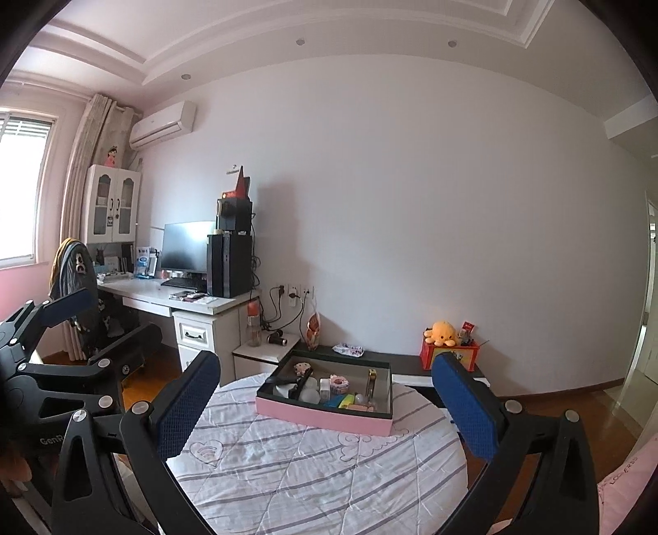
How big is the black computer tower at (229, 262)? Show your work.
Real span ~ 36.4 cm
Edges: (229, 233), (229, 297)
Span in pixels = 297 - 233 = 64 px
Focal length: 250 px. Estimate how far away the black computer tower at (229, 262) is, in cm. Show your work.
Distance = focal length * real span / span in pixels = 250 * 36.4 / 64 = 142.2 cm
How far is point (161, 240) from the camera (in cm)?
189.1
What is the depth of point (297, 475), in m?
0.324
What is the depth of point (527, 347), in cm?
134.4
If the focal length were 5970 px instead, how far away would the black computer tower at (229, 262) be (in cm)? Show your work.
Distance = focal length * real span / span in pixels = 5970 * 36.4 / 64 = 3395.4 cm
